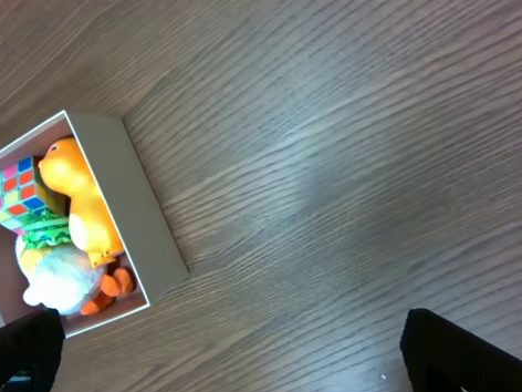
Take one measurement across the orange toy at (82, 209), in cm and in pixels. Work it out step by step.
True span ~ 13.2 cm
Opposite edges: (52, 145), (107, 262)
Apparent span = sqrt((107 - 52)**2 + (262 - 145)**2) = 129 px
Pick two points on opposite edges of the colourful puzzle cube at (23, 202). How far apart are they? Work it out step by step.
True span ~ 6.4 cm
Opposite edges: (7, 168), (33, 222)
Apparent span = sqrt((33 - 7)**2 + (222 - 168)**2) = 60 px
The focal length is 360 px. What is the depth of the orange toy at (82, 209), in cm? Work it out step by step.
Distance from the camera = focal length * true span / apparent span = 360 * 13.2 / 129 = 36.8 cm
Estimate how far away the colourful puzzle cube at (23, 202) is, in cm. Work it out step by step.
Distance from the camera = focal length * true span / apparent span = 360 * 6.4 / 60 = 38.4 cm
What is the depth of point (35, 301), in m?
0.389
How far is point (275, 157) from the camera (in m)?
0.361
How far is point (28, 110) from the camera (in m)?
0.443
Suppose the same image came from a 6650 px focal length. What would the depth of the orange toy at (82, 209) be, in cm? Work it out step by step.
Distance from the camera = focal length * true span / apparent span = 6650 * 13.2 / 129 = 680.5 cm
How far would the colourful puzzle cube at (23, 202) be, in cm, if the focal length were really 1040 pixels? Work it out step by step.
Distance from the camera = focal length * true span / apparent span = 1040 * 6.4 / 60 = 110.9 cm
